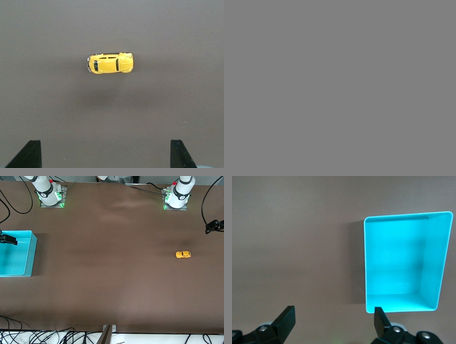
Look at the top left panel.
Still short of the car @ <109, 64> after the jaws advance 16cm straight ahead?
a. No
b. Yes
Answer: b
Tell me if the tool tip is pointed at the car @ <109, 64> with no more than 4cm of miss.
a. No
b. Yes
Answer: b
